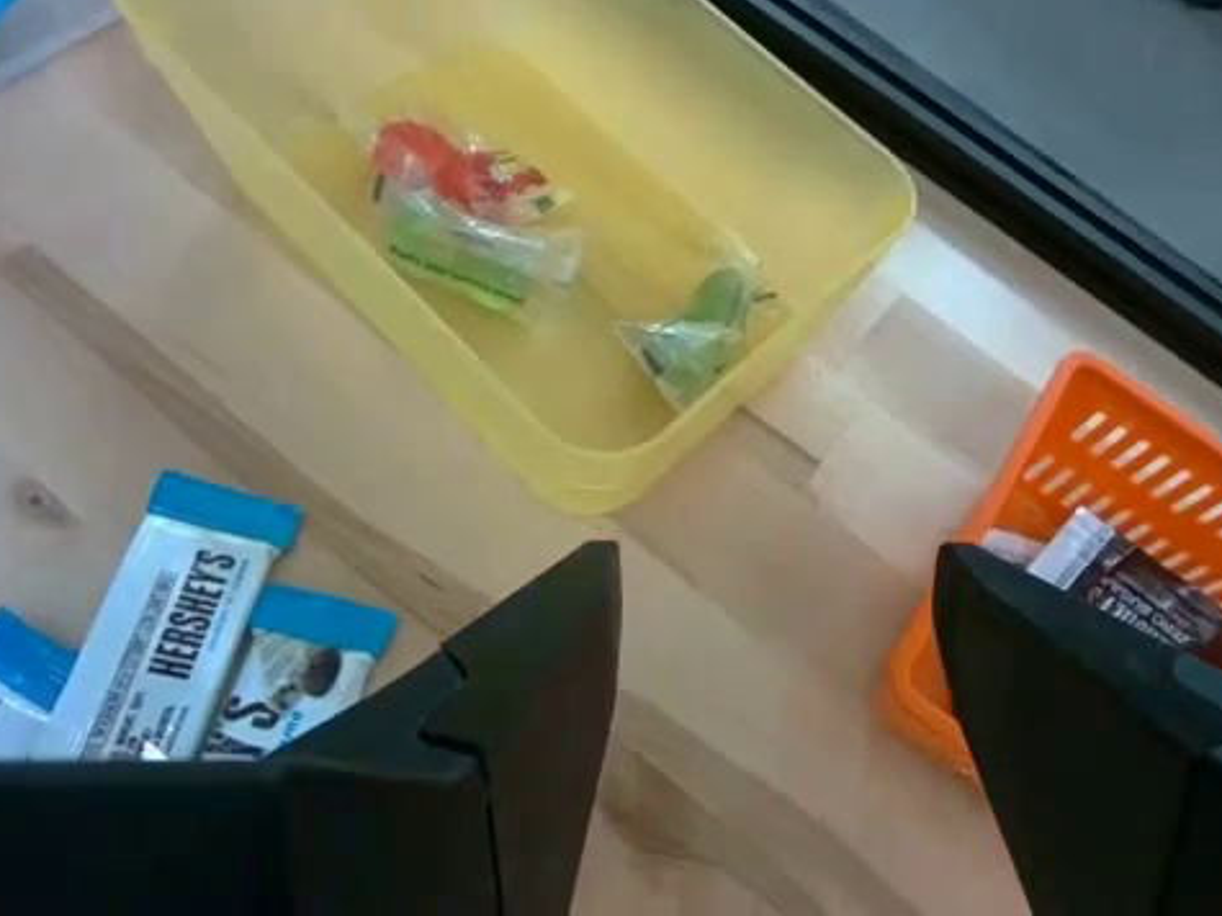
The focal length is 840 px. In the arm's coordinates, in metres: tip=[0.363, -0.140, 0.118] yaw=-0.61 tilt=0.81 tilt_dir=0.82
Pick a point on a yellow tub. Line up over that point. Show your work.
Yellow tub: at (608, 81)
Spot straight below the gripper: (695, 718)
Offset right in the image ≈ -0.036 m
Offset up in the image ≈ 0.207 m
Image right, in the arm's axes = (cos(yaw), sin(yaw)) = (cos(-0.61), sin(-0.61)) = (0.820, -0.573)
Image up, in the arm's axes = (-sin(yaw), cos(yaw)) = (0.573, 0.820)
Move = offset right × image right + offset up × image up = -0.036 × (0.820, -0.573) + 0.207 × (0.573, 0.820) = (0.089, 0.190) m
Target = tip + move = (0.363, -0.140) + (0.089, 0.190) = (0.452, 0.050) m
Distance to move = √(0.089² + 0.190²) = 0.210 m
Already lined up (within 0.02 m)? 0.210 ≥ 0.02, so no
